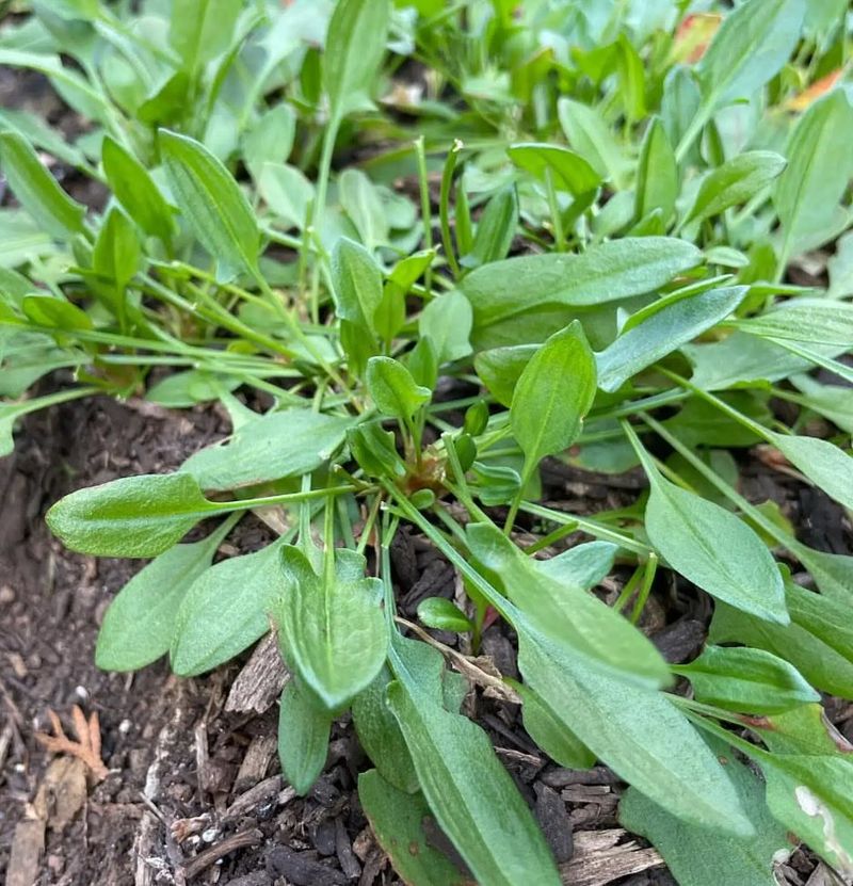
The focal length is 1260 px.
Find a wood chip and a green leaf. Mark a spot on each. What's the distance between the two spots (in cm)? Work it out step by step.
Wood chip: pixel (259, 679), depth: about 22.3 cm
Green leaf: pixel (577, 277), depth: about 22.8 cm
Difference across the image: about 9.1 cm
Depth difference = 22.8 - 22.3 = 0.5 cm
Total distance = sqrt(difference across the image^2 + depth difference^2) = sqrt(9.1^2 + 0.5^2) = 9.1 cm
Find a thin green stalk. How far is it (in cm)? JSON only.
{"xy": [321, 204], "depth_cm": 26.2}
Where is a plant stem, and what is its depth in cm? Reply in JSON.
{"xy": [425, 210], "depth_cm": 24.7}
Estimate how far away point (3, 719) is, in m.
0.247
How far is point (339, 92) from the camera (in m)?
0.274
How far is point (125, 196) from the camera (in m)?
0.250
